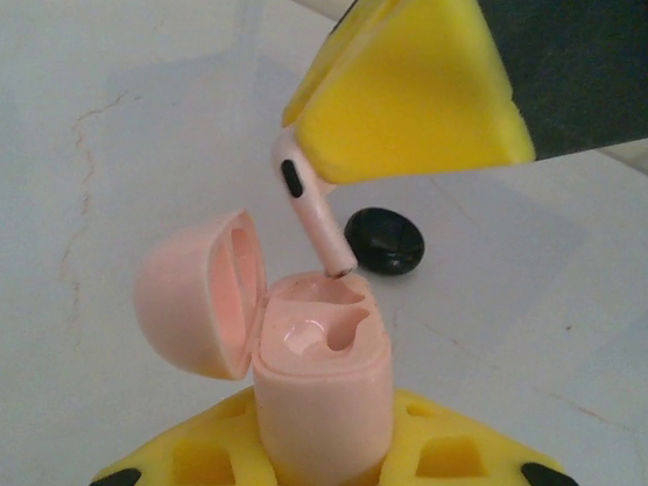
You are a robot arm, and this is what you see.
Operator: How far into the scene is the pale pink earbud located at (x=309, y=202), counting from the camera (centimeters)? Number only.
Robot: 8.6
Operator: How far into the scene is the pink charging case located at (x=325, y=401), counting from the camera (centimeters)? Number only.
Robot: 5.8
Operator: How far into the scene is the lid located at (x=197, y=309), counting from the camera (centimeters)? Number only.
Robot: 6.3
Operator: How far into the scene is the small black disc located at (x=384, y=240), counting from the camera (centimeters)? Number only.
Robot: 26.4
Operator: How far into the scene is the surface at (x=198, y=204), counting from the camera (centimeters)? Number only.
Robot: 27.0
Operator: How far into the scene is the surface at (x=215, y=272), counting from the camera (centimeters)? Number only.
Robot: 7.1
Operator: Need depth of the surface at (x=632, y=196) from the camera. Measure in centimeters. Number only.
Robot: 47.9
Operator: Estimate how far from the lens the surface at (x=156, y=211) is. Measure in centimeters. Number only.
Robot: 25.5
